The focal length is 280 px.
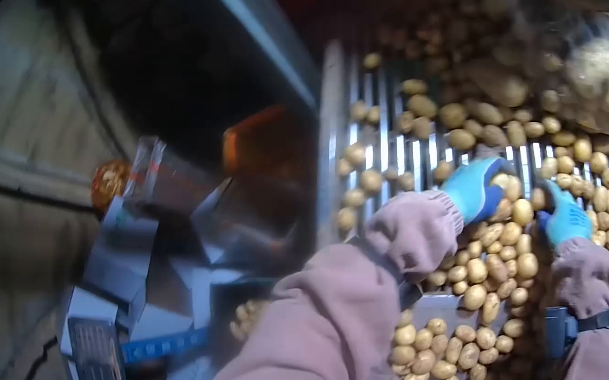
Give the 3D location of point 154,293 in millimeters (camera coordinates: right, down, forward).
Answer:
(-726, 456, 1136)

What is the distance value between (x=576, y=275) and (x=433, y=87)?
421 millimetres

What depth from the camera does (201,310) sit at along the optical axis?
1.19 metres

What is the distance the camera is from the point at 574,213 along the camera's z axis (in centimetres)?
27.9

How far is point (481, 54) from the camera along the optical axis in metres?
0.41

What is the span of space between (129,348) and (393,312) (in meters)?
0.81

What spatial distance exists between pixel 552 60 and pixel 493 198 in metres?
0.27

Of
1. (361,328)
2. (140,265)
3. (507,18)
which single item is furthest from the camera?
(140,265)

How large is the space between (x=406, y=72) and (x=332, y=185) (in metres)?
0.29

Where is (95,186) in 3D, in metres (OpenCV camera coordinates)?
(-1.155, -0.053, 1.236)

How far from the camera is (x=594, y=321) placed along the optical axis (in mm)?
172

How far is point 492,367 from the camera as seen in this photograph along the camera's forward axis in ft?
1.13

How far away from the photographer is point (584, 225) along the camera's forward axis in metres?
0.27

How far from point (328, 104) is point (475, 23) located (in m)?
0.34

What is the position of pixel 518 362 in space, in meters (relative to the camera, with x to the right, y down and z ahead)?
(0.376, 0.307, 0.326)

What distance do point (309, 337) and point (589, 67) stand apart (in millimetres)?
539

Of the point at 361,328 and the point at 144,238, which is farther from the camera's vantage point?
the point at 144,238

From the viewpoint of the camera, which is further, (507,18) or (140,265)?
(140,265)

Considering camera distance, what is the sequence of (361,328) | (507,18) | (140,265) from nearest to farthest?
1. (361,328)
2. (507,18)
3. (140,265)

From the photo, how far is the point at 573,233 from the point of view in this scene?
265 mm

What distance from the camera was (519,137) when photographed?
39.9cm

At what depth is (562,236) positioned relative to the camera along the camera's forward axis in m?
0.28

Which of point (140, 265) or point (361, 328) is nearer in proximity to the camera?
point (361, 328)
